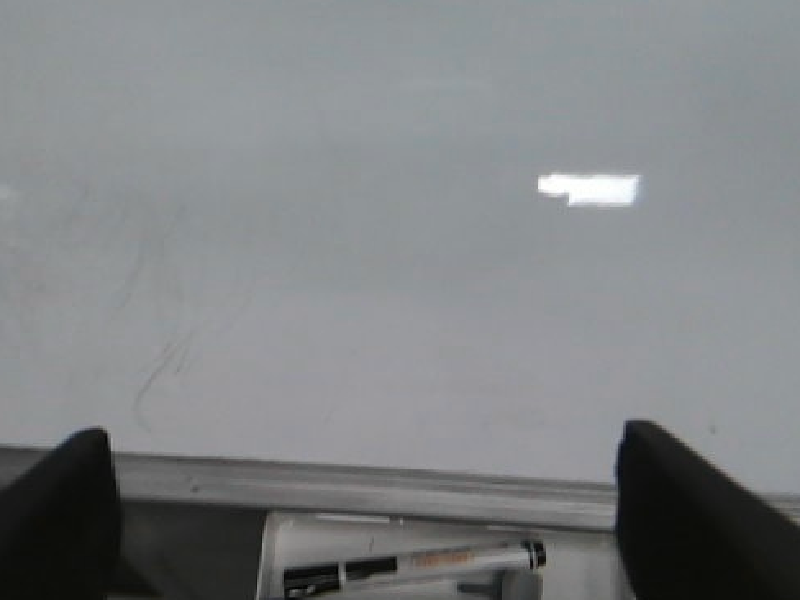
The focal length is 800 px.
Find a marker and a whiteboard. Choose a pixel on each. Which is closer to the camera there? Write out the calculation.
Marker: at (336, 576), depth ≈ 43.5 cm
Whiteboard: at (202, 164), depth ≈ 29.1 cm
Comparison: 29.1 < 43.5
Closer: whiteboard
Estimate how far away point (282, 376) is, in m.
0.306
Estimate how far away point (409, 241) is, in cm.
29.0
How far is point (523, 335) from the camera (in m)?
0.293
